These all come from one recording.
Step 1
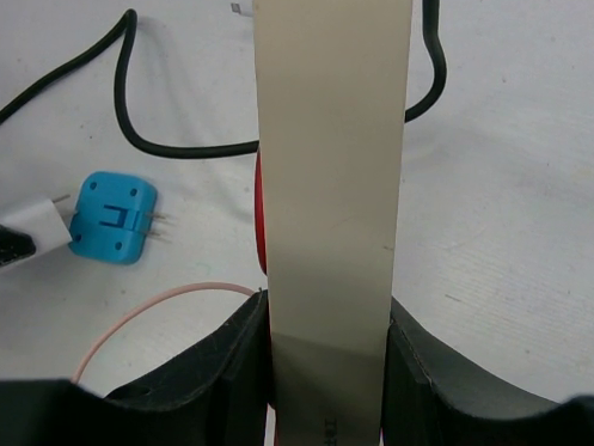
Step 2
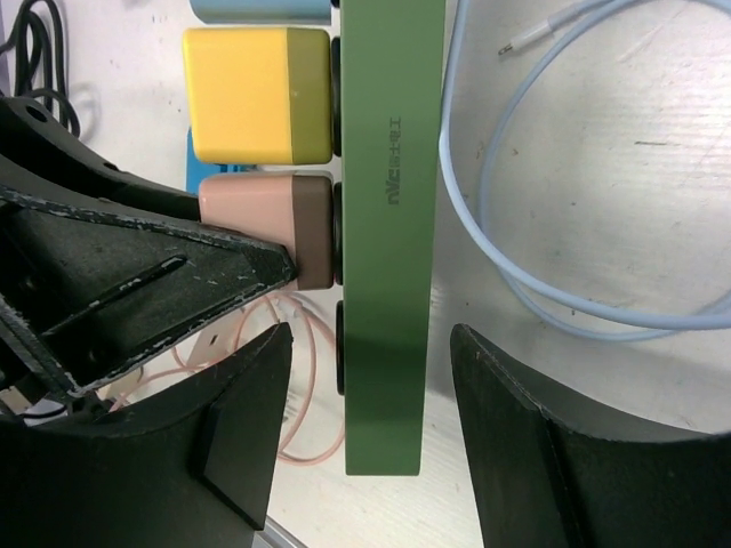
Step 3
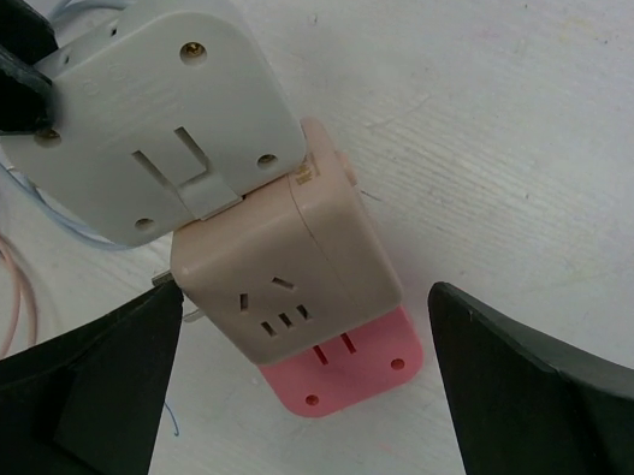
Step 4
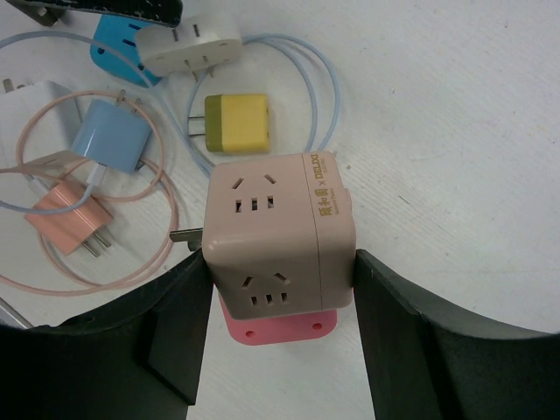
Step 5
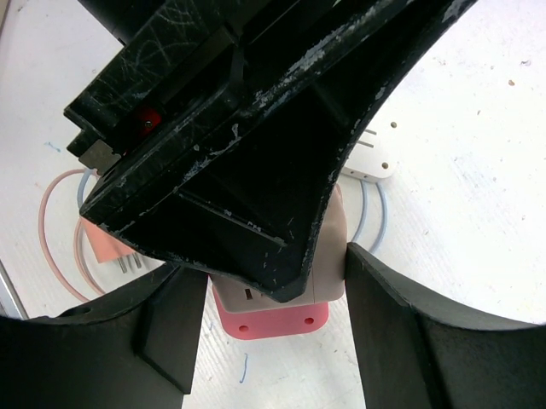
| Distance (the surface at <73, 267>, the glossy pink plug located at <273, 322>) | 208mm |
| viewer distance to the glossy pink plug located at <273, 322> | 172mm |
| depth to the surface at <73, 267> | 286mm |
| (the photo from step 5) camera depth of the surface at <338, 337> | 286mm |
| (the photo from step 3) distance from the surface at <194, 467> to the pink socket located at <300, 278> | 148mm |
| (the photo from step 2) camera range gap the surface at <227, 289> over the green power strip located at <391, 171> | 24mm |
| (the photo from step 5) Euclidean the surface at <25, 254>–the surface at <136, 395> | 284mm |
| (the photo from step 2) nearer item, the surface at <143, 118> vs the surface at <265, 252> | the surface at <265, 252> |
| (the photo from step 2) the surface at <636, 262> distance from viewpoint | 161mm |
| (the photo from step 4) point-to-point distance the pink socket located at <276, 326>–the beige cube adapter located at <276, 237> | 72mm |
